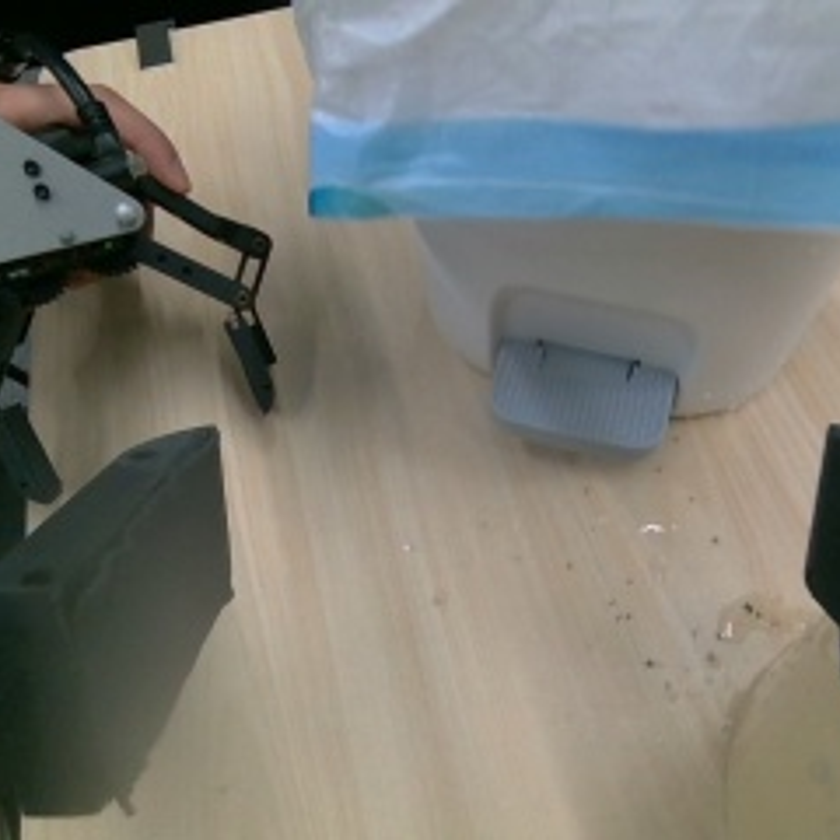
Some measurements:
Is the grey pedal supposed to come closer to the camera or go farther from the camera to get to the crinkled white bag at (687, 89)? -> closer
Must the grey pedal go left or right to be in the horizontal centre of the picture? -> left
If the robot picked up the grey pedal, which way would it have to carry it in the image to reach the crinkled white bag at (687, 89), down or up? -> up
